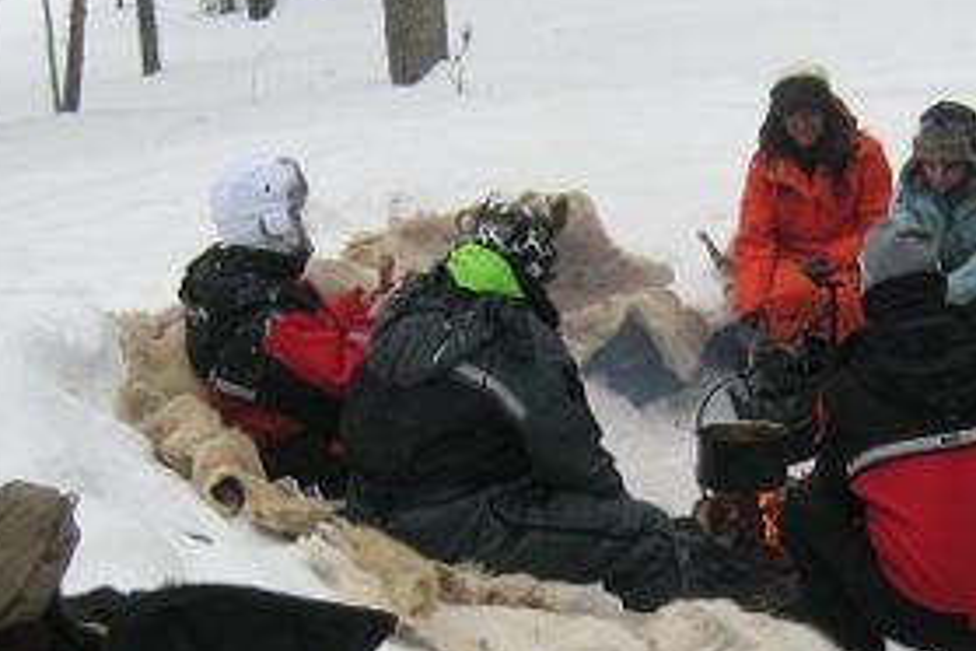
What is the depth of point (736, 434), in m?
5.812
